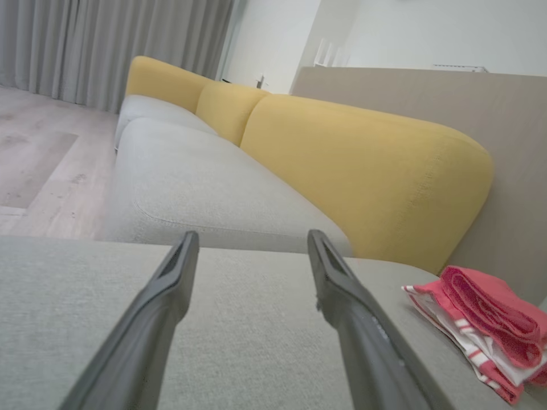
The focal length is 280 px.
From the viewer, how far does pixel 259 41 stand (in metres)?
2.39

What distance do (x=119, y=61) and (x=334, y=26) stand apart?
239.2cm

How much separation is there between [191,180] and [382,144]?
521 mm

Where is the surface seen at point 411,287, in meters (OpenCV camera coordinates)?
(0.181, 0.110, 0.375)

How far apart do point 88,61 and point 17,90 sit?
0.75 m

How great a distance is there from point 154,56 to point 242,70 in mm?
1195

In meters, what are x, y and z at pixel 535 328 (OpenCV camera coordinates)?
(0.275, 0.129, 0.293)

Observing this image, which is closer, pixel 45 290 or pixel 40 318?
pixel 40 318

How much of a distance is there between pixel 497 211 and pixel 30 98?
11.303 feet

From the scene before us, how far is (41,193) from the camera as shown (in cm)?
100.2

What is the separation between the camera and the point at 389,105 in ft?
3.82

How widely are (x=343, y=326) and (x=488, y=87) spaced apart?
107.8 cm

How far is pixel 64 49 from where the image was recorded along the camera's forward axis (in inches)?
104.94

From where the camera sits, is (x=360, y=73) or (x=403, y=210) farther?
(x=360, y=73)

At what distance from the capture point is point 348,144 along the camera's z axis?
2.906 feet

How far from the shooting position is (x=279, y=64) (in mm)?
2017

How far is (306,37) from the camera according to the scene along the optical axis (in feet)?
5.81

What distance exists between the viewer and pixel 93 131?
206.7 centimetres

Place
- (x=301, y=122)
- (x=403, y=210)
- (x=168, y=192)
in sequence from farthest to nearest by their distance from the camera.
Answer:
(x=301, y=122), (x=403, y=210), (x=168, y=192)

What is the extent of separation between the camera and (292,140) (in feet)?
3.81

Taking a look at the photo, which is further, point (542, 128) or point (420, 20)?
point (420, 20)

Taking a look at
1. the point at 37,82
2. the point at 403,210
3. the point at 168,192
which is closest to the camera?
the point at 168,192

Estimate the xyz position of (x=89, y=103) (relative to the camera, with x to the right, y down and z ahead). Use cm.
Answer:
(-205.3, -114.1, 294.3)
